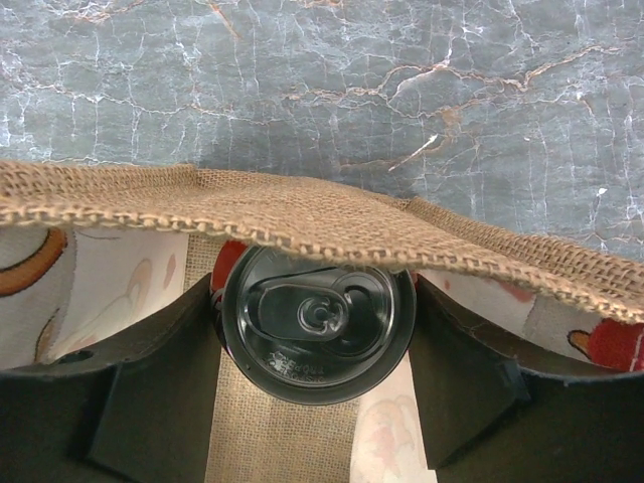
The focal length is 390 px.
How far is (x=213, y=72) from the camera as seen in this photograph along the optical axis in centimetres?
20.3

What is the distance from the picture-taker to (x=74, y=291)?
0.094 meters

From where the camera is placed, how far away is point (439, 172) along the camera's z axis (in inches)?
8.74

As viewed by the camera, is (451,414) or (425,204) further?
(425,204)

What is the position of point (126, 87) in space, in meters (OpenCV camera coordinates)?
(-0.100, -0.080, 0.200)

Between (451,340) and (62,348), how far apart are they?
95 millimetres

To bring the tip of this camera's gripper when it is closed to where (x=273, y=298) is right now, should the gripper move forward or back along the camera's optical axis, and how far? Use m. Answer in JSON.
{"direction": "back", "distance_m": 0.038}

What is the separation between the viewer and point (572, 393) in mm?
52

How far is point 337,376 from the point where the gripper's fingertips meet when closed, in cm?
4.1

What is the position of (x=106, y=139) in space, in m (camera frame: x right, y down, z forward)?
(-0.112, -0.054, 0.202)

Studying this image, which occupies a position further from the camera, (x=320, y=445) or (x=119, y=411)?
(x=320, y=445)

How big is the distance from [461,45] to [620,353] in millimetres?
187

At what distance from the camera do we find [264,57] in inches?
8.03

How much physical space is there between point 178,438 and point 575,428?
0.265 ft

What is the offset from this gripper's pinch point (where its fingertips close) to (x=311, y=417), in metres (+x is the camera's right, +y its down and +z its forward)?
(-0.004, 0.087, 0.083)

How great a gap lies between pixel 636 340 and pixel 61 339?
12.6 centimetres

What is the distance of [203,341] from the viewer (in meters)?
0.111

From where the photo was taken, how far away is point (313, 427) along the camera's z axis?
234mm

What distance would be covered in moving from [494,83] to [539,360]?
19.0cm

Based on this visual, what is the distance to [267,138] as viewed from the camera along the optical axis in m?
0.210

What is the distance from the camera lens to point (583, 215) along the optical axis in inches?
9.22

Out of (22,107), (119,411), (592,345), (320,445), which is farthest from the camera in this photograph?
(320,445)

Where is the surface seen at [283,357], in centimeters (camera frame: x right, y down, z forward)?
(-1.1, 3.4, 11.5)

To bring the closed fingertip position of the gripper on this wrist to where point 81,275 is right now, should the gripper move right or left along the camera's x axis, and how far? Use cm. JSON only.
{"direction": "left", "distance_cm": 5.6}

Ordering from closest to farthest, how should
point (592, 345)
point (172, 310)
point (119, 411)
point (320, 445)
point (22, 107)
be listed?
point (119, 411) < point (592, 345) < point (172, 310) < point (22, 107) < point (320, 445)

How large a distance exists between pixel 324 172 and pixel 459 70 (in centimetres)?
9.3

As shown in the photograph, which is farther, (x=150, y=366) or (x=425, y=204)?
(x=425, y=204)
